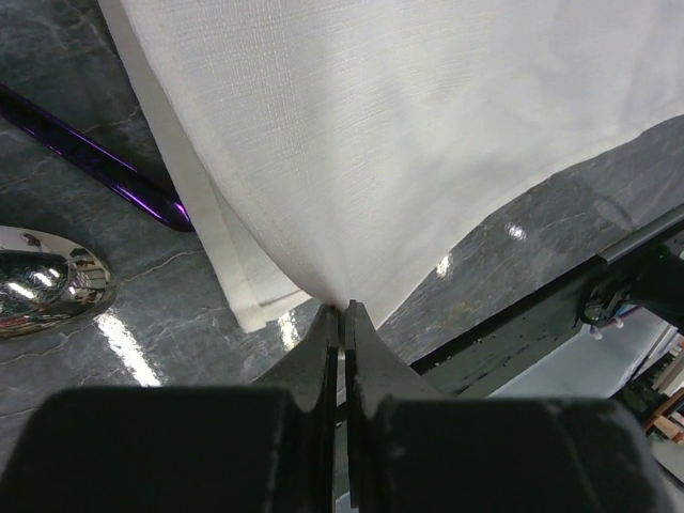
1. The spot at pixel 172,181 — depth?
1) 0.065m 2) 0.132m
2
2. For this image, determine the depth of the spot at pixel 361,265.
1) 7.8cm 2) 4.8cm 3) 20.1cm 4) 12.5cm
3
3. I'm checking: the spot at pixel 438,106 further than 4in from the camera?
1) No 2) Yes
2
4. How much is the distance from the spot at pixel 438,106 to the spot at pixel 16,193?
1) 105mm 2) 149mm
2
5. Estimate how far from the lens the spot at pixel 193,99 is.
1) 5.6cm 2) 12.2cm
2
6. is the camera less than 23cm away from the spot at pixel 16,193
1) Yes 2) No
1
